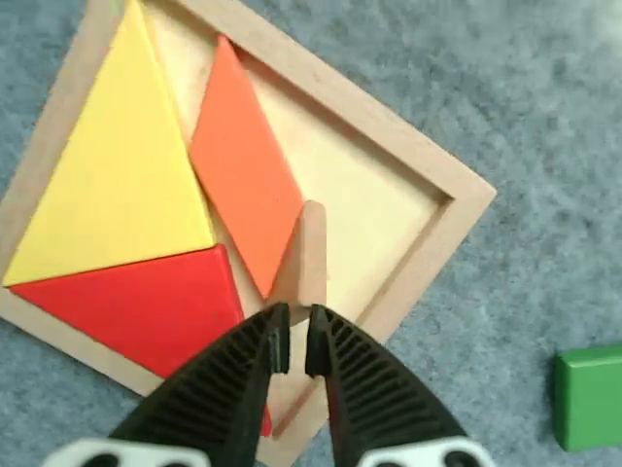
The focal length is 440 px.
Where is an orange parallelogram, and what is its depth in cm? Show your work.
Location: (244, 165)
Opposite edges: (201, 186), (281, 149)
Span in pixels = √((281 − 201)² + (186 − 149)²) = 88 px
Actual span ≈ 2.6 cm
Distance from the camera = focal length × actual span / span in pixels = 440 × 2.6 / 88 = 13.0 cm
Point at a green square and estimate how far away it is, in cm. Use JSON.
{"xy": [588, 399], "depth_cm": 14.7}
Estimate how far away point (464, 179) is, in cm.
13.2
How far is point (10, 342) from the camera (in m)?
0.149
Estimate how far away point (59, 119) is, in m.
0.123
